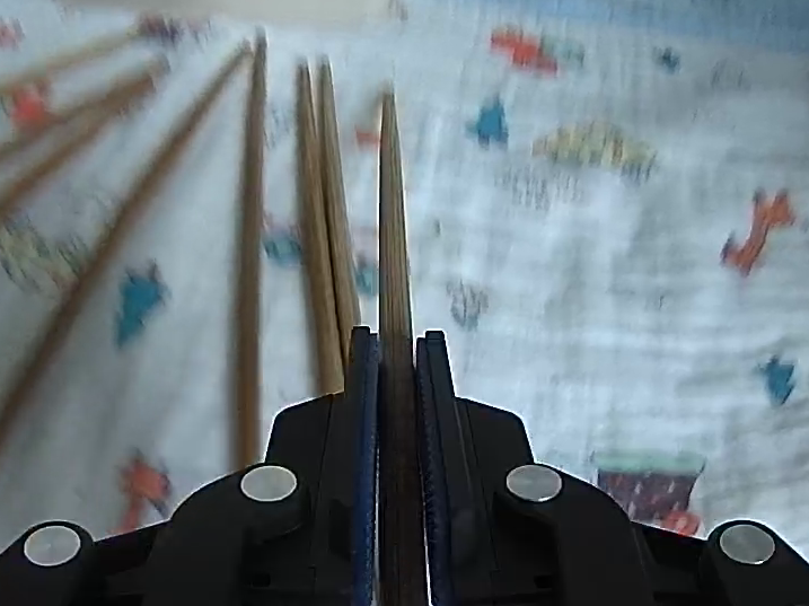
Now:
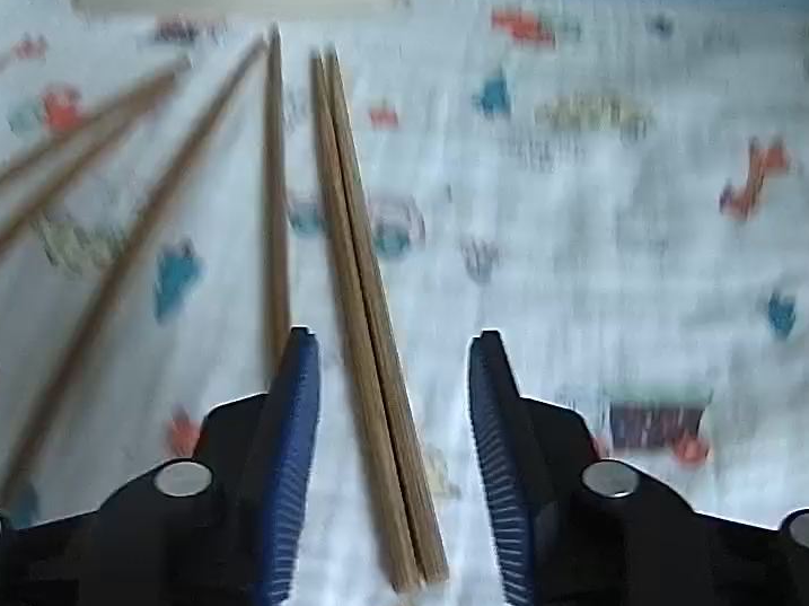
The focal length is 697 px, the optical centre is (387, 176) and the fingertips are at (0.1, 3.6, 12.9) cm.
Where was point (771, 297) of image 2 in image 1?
[769, 360]
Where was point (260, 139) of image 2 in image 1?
[238, 153]
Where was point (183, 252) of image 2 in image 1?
[148, 274]
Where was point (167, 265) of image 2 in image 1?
[130, 288]
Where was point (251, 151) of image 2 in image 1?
[228, 166]
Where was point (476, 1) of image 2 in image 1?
[476, 20]
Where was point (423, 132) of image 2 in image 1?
[413, 159]
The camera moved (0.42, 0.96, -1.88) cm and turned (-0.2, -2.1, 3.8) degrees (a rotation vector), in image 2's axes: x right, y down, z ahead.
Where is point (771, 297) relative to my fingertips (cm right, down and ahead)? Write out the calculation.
Same point in image 1: (769, 360)
Lens distortion: too large to triangulate
Estimated depth ≈ 21.9 cm
Right of the camera ≈ 13.7 cm
Down from the camera ≈ 4.3 cm
From the fingertips = (right, down, depth) - fingertips = (13.7, 4.3, 21.9) - (0.1, 3.6, 12.9) = (13.6, 0.7, 9.0) cm
Between the fingers? no
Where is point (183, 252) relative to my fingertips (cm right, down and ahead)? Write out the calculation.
Same point in image 1: (148, 274)
Lens distortion: too large to triangulate
Estimated depth ≈ 24.2 cm
Right of the camera ≈ -7.3 cm
Down from the camera ≈ 2.7 cm
From the fingertips = (right, down, depth) - fingertips = (-7.3, 2.7, 24.2) - (0.1, 3.6, 12.9) = (-7.4, -0.9, 11.3) cm
Between the fingers? no
